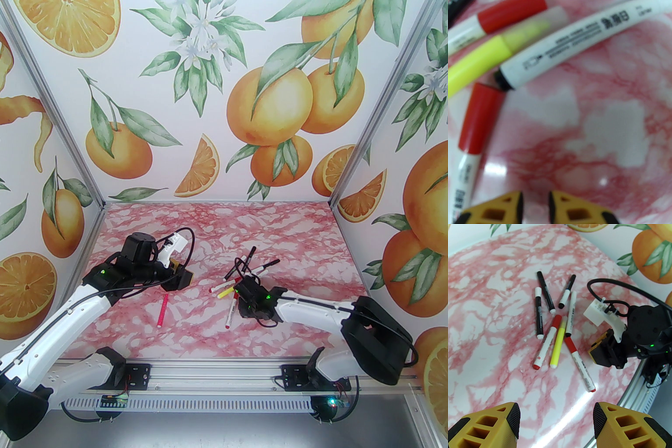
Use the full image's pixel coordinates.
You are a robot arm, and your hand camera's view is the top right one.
required vertical gripper shift to the frosted see-thru cap located at [536, 25], wrist frame = 9.2 centimeters up.
the frosted see-thru cap located at [536, 25] forward separation from the jaw tips along the gripper's axis = 3.2 centimeters.
